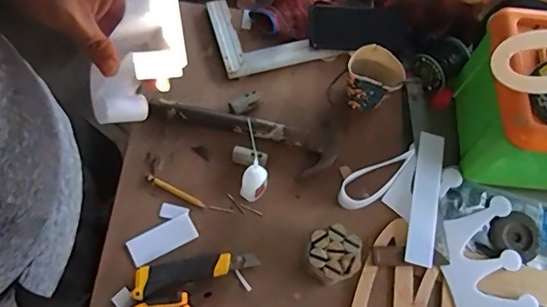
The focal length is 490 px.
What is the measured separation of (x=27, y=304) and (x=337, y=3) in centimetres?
64.4

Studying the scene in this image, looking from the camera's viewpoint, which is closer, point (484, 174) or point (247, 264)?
point (247, 264)

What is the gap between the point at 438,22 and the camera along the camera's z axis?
32.54 inches

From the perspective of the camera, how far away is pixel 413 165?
0.741m

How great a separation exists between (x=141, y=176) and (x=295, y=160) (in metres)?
0.227

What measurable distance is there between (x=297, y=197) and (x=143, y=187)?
0.733ft

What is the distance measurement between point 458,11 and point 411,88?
0.179 meters

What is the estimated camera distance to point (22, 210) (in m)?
0.407

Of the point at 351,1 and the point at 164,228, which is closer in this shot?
the point at 164,228

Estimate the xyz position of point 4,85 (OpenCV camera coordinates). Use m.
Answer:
(-0.210, -0.053, 0.379)

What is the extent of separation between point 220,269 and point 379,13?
0.504m

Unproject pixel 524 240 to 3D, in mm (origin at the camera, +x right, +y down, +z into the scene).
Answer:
(374, 130, 723)

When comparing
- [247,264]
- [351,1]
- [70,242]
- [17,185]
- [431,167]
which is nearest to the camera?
[17,185]

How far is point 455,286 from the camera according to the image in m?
0.683

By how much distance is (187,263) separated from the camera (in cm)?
66.2

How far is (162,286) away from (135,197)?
0.137m

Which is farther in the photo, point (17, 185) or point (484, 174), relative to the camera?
point (484, 174)

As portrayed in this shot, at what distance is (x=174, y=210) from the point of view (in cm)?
69.3

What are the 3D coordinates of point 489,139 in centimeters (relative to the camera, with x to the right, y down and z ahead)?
(32.9, -2.2, 74.1)

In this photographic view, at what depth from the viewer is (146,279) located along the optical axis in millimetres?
642

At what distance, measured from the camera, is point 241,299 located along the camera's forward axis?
2.137 ft

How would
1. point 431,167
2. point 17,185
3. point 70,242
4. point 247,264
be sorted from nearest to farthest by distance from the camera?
point 17,185
point 70,242
point 247,264
point 431,167

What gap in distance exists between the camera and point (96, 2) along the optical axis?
40.5 cm
